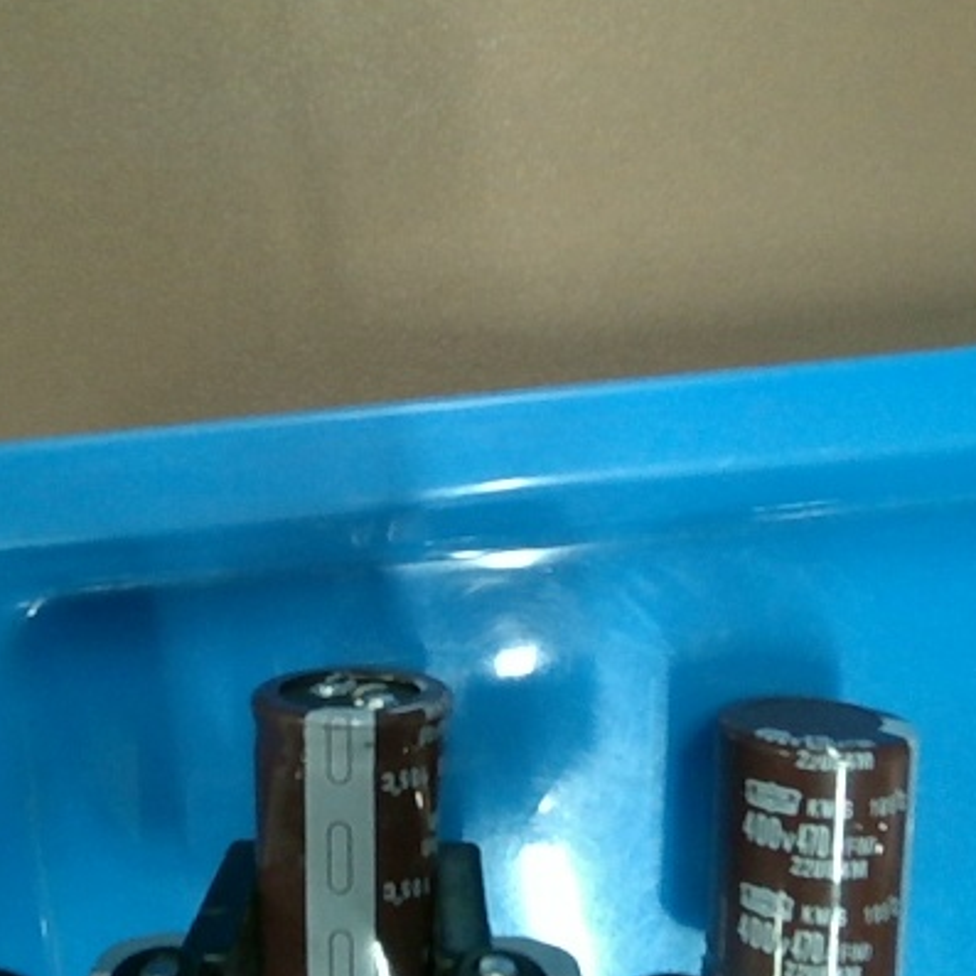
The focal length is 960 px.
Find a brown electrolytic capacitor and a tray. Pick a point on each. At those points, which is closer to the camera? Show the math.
Brown electrolytic capacitor: pixel (345, 736), depth ~ 13.0 cm
Tray: pixel (13, 655), depth ~ 15.2 cm
Depths: 13.0 < 15.2
Closer: brown electrolytic capacitor
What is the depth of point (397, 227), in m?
0.151
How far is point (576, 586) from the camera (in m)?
0.158
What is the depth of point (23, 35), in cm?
14.4
